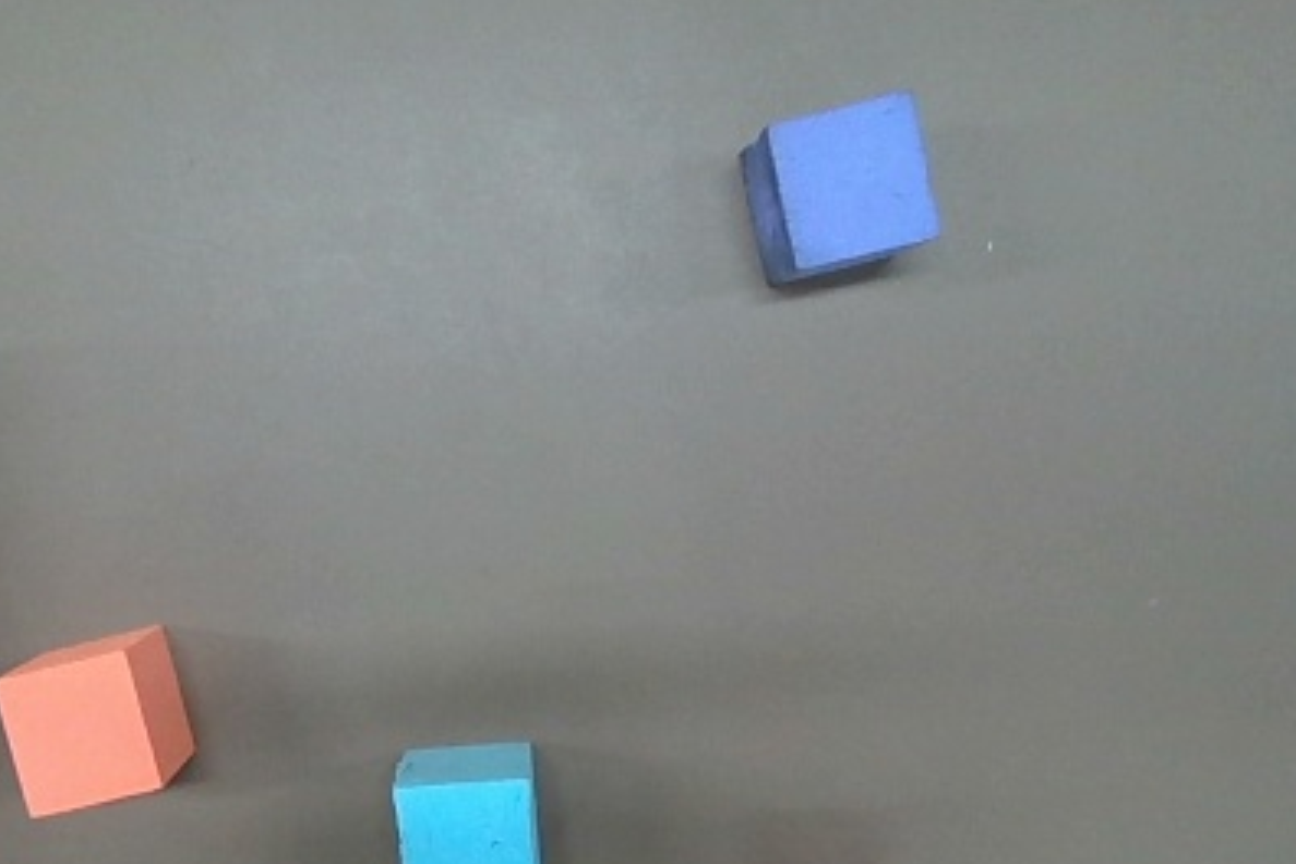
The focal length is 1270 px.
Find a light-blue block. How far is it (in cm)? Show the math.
Pixel: (463, 800)
Endpoints: (399, 836), (533, 827)
Size in the image = √((533 - 399)² + (836 - 827)²) = 134 px
True size ≈ 5.6 cm
Distance from the camera = focal length × true size / size in the image = 1270 × 5.6 / 134 = 53.1 cm
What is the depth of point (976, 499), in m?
0.572
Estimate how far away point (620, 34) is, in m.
0.550
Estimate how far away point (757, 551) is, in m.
0.578
